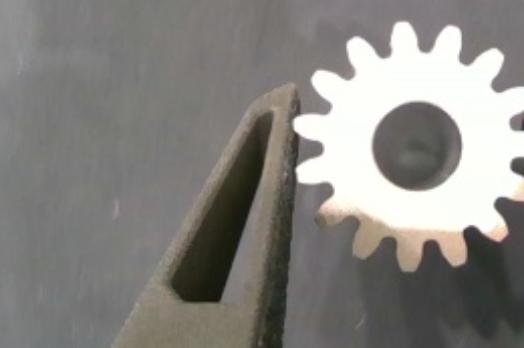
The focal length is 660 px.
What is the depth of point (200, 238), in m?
0.086
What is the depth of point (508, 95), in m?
0.108
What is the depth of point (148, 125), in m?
0.168
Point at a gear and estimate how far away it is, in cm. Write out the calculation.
Location: (422, 212)
Edges: (403, 22), (430, 240)
Size in the image = √((430 − 403)² + (240 − 22)²) = 220 px
Physical size ≈ 3.6 cm
Depth = focal length × physical size / size in the image = 660 × 3.6 / 220 = 10.8 cm
